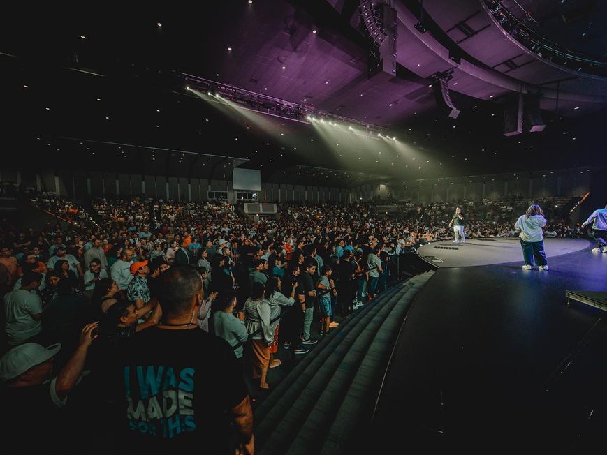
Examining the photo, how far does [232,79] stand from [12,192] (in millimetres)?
15123

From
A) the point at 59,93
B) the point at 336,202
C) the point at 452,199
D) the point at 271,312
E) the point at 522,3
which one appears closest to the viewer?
the point at 271,312

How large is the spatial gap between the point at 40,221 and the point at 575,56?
79.8 feet

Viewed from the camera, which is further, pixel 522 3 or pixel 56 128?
pixel 56 128

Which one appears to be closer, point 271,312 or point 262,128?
point 271,312

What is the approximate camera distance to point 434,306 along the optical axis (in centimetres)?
332

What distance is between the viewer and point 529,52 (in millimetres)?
7818

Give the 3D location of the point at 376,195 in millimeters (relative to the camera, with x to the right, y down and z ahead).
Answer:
(8968, -3977, 31750)

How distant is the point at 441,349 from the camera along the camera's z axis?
7.30 feet

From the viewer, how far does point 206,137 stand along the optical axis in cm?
1479

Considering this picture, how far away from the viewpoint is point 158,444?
1084 mm

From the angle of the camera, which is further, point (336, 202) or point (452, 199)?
point (336, 202)

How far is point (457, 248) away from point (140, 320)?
10.1m

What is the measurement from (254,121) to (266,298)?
448 inches

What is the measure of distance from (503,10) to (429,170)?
59.8 feet

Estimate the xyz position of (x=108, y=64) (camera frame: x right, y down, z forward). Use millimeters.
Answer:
(-5893, -4894, 7620)

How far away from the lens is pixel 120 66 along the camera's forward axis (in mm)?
7759

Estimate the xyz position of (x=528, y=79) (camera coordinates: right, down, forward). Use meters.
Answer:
(8.10, -5.32, 9.45)

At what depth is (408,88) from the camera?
395 inches

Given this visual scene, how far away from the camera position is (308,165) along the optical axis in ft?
77.5

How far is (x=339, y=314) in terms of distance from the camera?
5.52 meters

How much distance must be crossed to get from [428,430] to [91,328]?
2.11 meters

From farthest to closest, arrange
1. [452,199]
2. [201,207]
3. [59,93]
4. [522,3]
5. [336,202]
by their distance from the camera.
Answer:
[336,202] > [452,199] > [201,207] > [59,93] > [522,3]
